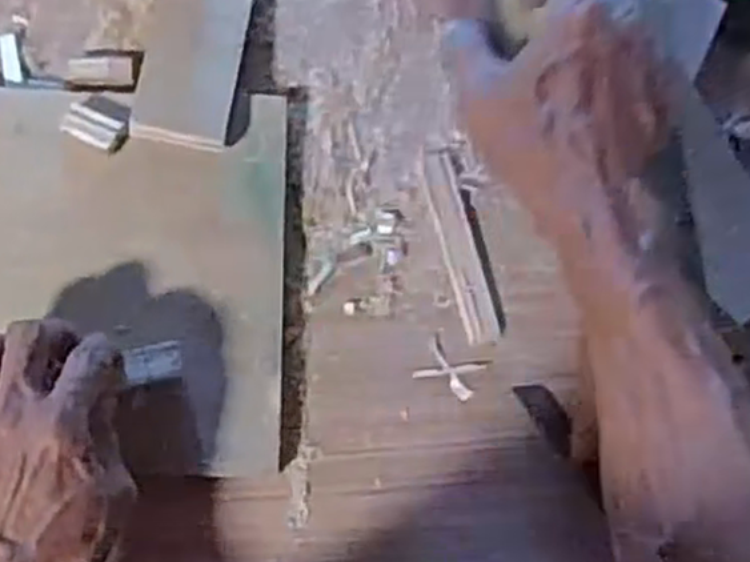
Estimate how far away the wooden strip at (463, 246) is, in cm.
55.8
